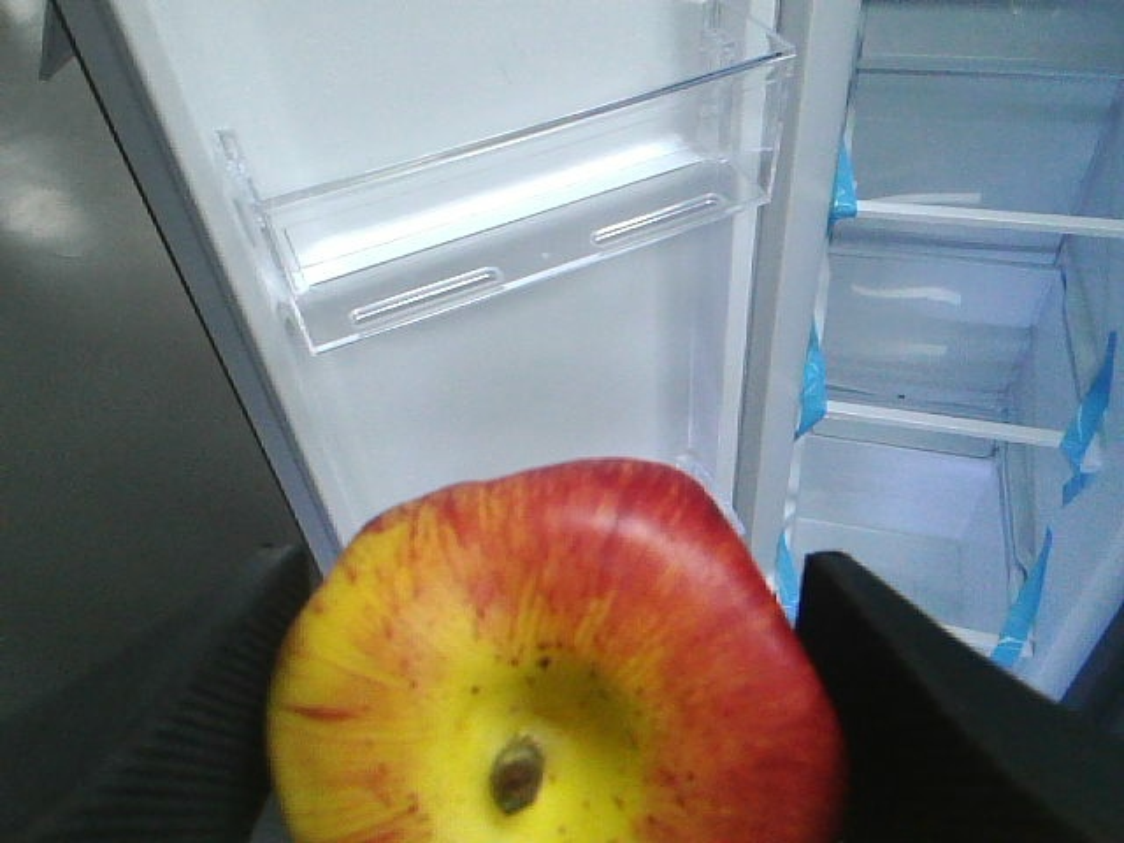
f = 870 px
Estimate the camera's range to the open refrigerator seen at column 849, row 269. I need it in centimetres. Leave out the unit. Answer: 122.8
